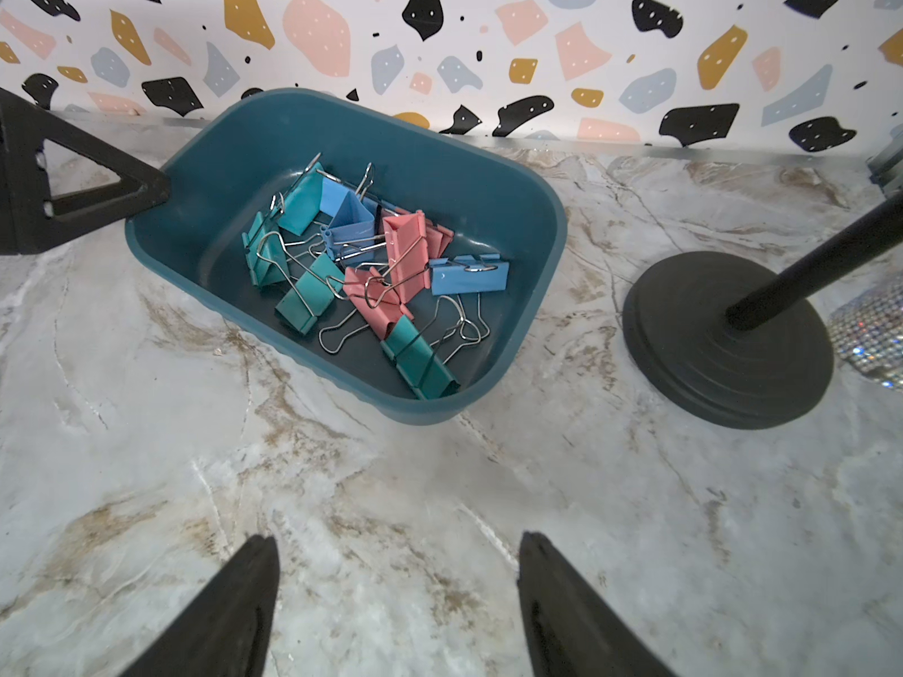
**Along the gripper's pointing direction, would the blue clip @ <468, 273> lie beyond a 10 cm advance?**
Yes

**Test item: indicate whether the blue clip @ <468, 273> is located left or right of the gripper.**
Right

